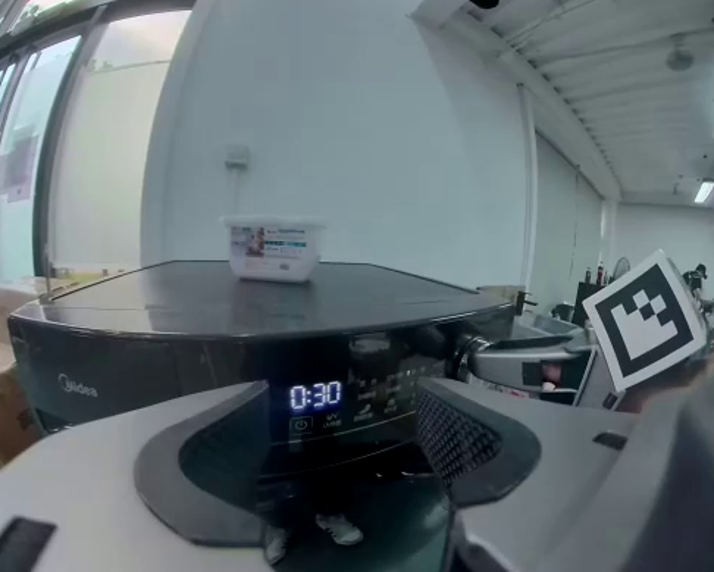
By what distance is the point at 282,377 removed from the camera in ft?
0.481

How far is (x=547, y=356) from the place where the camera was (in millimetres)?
140

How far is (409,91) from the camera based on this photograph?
0.915 m

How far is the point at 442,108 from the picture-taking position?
3.287 feet

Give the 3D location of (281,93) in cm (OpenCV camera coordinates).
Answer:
(-31.6, -81.9, 72.1)

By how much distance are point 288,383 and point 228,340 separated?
52 millimetres

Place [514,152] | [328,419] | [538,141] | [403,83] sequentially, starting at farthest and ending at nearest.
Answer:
1. [538,141]
2. [514,152]
3. [403,83]
4. [328,419]

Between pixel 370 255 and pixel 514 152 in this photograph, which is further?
pixel 514 152

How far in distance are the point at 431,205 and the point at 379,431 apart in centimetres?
111.4

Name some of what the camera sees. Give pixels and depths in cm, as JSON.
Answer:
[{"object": "white tub", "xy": [272, 249], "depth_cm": 30.5}, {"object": "lit display", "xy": [316, 397], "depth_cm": 15.7}]

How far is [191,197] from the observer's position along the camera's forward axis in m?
0.693

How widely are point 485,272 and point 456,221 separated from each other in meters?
0.423

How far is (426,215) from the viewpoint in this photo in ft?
3.553

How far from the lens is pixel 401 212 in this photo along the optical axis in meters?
1.029

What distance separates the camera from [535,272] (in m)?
1.608

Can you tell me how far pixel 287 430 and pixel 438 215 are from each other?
3.869 ft

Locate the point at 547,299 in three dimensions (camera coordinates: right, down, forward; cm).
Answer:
(183.0, 15.0, 178.4)
